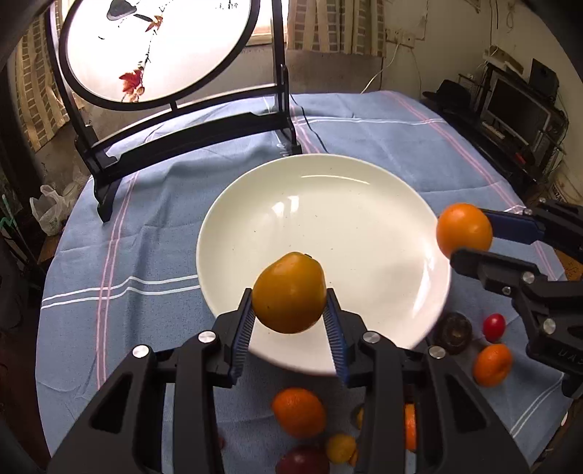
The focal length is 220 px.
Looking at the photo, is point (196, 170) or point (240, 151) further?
point (240, 151)

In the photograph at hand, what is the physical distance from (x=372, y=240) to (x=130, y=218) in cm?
33.3

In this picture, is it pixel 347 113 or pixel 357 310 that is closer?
pixel 357 310

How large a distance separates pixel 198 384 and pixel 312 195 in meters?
0.248

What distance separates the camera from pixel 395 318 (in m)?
0.179

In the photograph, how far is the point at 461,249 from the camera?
0.092 meters

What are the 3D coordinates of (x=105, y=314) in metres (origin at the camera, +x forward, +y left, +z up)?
(0.186, 0.215, -0.088)

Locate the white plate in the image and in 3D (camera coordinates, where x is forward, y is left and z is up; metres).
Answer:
(328, 204), at (0.265, -0.048, 0.042)

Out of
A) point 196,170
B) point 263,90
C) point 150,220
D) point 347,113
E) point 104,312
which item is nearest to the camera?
point 104,312

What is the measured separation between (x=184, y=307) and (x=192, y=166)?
0.789 ft

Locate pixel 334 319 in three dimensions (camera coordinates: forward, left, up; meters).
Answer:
(0.094, -0.021, -0.035)

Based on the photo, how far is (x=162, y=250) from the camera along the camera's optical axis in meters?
0.241

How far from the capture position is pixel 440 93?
0.784 m

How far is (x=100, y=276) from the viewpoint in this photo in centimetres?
21.5

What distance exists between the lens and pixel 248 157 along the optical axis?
348 mm

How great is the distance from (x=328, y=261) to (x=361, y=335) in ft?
0.475

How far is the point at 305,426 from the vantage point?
0.369 ft

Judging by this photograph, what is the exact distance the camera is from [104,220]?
0.911 ft

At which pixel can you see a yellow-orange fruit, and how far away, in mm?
(290,292), 98 mm
